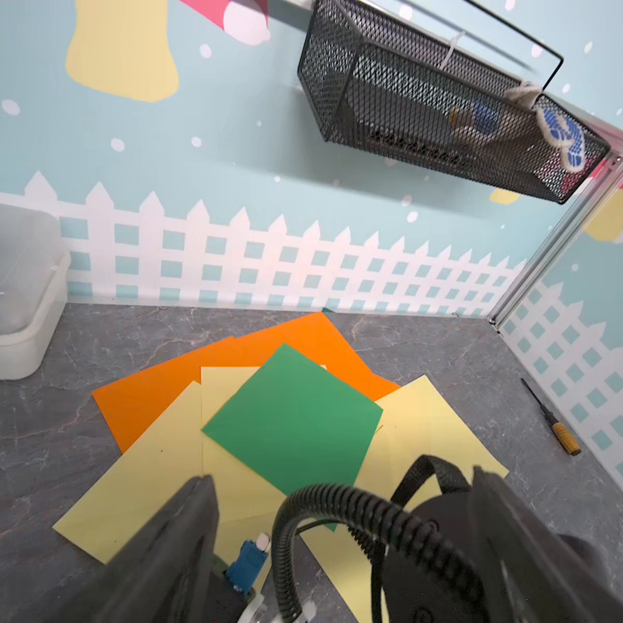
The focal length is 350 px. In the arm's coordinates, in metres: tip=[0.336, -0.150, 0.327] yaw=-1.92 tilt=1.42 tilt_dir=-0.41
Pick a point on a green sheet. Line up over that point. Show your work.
Green sheet: pixel (293, 416)
Where the gripper would land: below the image
Error right in the image ≈ 0.043 m
Error up in the image ≈ 0.258 m
Image right, in the arm's axes = (cos(yaw), sin(yaw)) = (cos(-1.92), sin(-1.92)) = (-0.342, -0.940)
Image up, in the arm's axes = (-sin(yaw), cos(yaw)) = (0.940, -0.342)
Move = error right · image right + error up · image up = 0.043 · (-0.342, -0.940) + 0.258 · (0.940, -0.342) = (0.228, -0.129) m
Target = tip + move = (0.336, -0.150) + (0.228, -0.129) = (0.564, -0.279) m
Length of the move = √(0.228² + (-0.129)²) = 0.262 m
Lined up before the move (within 0.02 m)? 0.262 ≥ 0.02, so no
